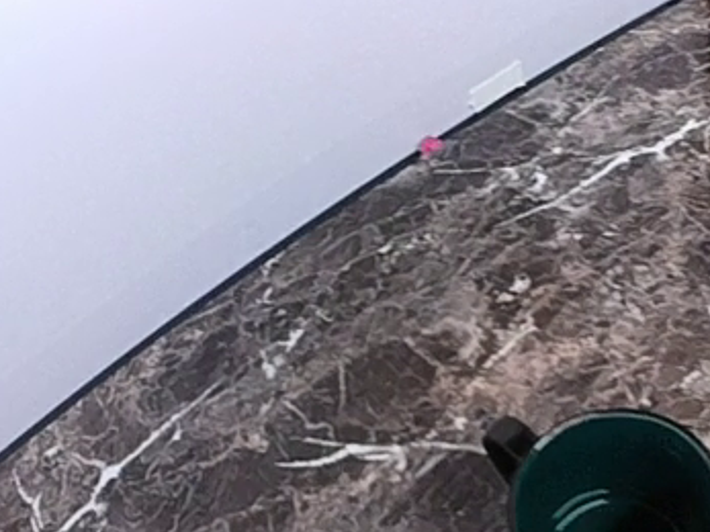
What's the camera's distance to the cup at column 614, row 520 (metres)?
0.311 metres
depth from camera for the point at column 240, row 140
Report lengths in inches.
21.0 inches
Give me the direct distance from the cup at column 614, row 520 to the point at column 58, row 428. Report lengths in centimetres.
40.7 centimetres
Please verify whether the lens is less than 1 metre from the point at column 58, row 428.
yes
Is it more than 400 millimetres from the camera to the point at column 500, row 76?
yes
